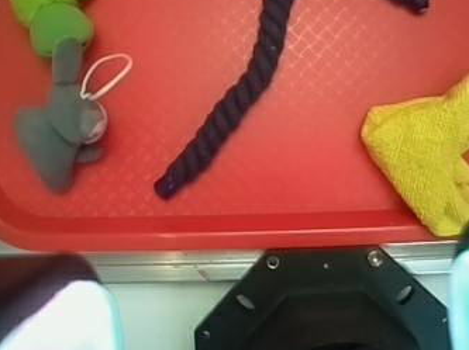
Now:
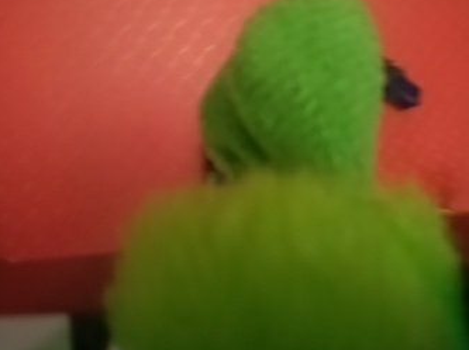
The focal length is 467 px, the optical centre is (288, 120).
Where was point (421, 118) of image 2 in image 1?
[433, 22]
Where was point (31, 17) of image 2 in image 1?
out of view
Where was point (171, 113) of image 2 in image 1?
[237, 3]
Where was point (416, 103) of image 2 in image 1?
[426, 5]
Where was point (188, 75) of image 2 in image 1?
out of view
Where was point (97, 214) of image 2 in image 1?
[179, 68]
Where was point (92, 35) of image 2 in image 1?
out of view
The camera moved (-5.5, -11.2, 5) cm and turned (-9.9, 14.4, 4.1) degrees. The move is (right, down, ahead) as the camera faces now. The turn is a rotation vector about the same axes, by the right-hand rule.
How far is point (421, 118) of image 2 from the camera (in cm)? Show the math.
Match in image 1: (433, 22)
Lens distortion: small
Without the rotation = (433, 22) rotated by (9.9, -14.4, -4.1) degrees = (305, -66)
Disparity in y = -66 - 118 = -184 px
Pixels from centre = -66 - 120 = -186 px
Depth = (focal length * move down - pixels from centre * move ahead) / disparity = (467 * (-11.2) - (-186) * 5) / (-184) = (-5230.4 - (-930)) / (-184) = -4300.4 / (-184) = 23.4 cm
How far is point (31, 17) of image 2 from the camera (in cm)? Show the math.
Match in image 1: out of view, so can't triangulate
Depth: about 18.5 cm
